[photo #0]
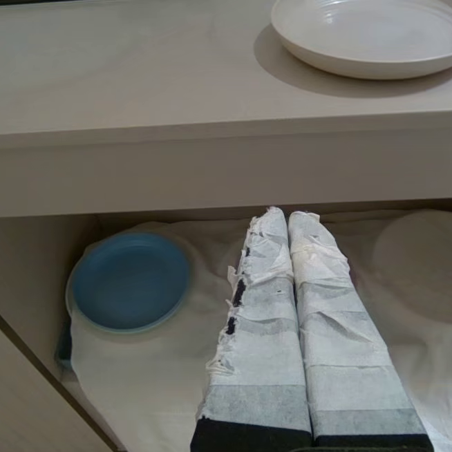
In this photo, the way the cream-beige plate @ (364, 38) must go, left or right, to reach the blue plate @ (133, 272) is left.
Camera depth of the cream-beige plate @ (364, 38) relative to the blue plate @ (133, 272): closer.
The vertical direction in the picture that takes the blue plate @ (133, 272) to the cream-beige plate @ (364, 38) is up.
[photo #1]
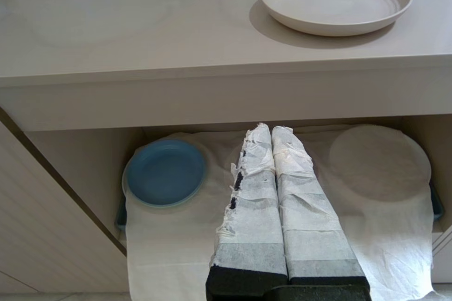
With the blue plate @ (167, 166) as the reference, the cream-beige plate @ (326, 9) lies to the right in the picture.
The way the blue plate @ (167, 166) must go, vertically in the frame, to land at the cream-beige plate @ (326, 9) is up.
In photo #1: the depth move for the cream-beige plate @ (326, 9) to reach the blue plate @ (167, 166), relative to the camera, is farther
